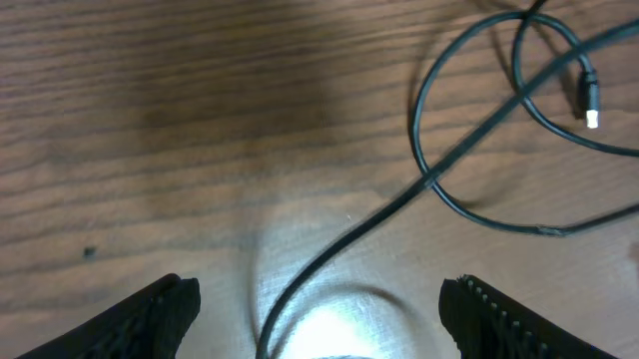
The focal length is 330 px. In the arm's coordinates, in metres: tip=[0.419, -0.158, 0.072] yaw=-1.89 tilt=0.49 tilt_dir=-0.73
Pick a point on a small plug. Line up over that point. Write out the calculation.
Small plug: pixel (589, 84)
Where the gripper would land: (288, 241)
Offset right in the picture ≈ 0.183 m
Offset up in the picture ≈ 0.093 m
Picture right, in the arm's axes = (cos(yaw), sin(yaw)) = (cos(-1.89), sin(-1.89)) = (-0.314, -0.949)
Picture up, in the arm's axes = (-sin(yaw), cos(yaw)) = (0.949, -0.314)
Move = offset right × picture right + offset up × picture up = 0.183 × (-0.314, -0.949) + 0.093 × (0.949, -0.314) = (0.031, -0.203) m
Goal = tip + move = (0.419, -0.158) + (0.031, -0.203) = (0.450, -0.361) m
Length of the move = √(0.031² + (-0.203)²) = 0.205 m
Lined up before the move (within 0.02 m)? 0.205 ≥ 0.02, so no
